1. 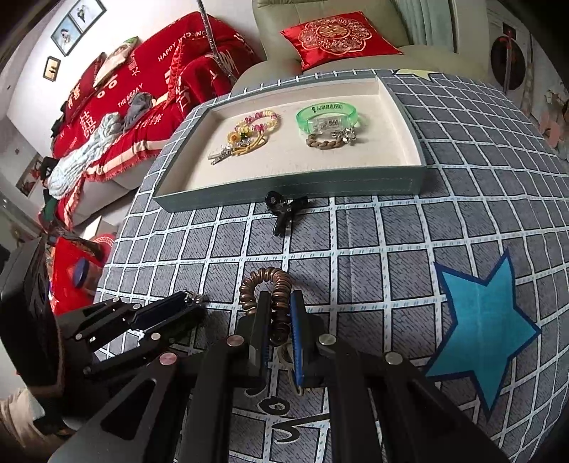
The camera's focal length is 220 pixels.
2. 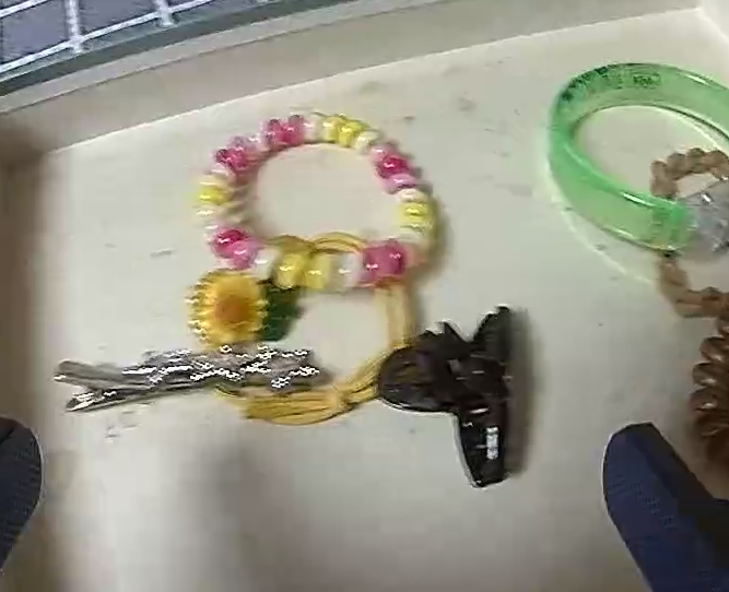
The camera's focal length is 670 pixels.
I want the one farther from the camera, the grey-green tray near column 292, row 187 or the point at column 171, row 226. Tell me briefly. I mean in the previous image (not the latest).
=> Farther: the point at column 171, row 226
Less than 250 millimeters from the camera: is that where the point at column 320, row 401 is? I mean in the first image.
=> yep
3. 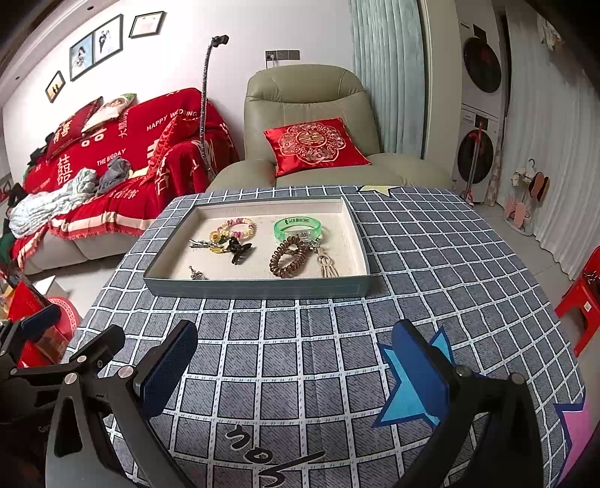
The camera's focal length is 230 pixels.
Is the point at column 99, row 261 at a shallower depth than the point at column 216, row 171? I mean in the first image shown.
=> nope
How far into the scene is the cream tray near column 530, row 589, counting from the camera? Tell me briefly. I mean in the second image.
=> I'd estimate 138 millimeters.
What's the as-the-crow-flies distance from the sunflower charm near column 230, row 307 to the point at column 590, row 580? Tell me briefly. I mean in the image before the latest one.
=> I get 107 millimeters.
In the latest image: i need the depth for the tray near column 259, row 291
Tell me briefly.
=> Close to 262 millimeters.
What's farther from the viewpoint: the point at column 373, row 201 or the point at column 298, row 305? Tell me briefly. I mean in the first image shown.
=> It's the point at column 373, row 201.
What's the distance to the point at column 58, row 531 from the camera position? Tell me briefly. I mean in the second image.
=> About 145 millimeters from the camera.
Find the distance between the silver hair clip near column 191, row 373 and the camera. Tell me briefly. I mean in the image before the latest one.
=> The depth is 164 millimeters.
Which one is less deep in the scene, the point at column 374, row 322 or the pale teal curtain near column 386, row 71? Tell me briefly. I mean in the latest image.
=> Should be the point at column 374, row 322.
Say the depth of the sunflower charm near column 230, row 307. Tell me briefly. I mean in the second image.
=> About 162 millimeters.
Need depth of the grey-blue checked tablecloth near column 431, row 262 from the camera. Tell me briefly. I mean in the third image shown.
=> The grey-blue checked tablecloth near column 431, row 262 sits about 304 millimeters away.
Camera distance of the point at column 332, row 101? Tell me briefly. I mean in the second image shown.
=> Maybe 217 millimeters.
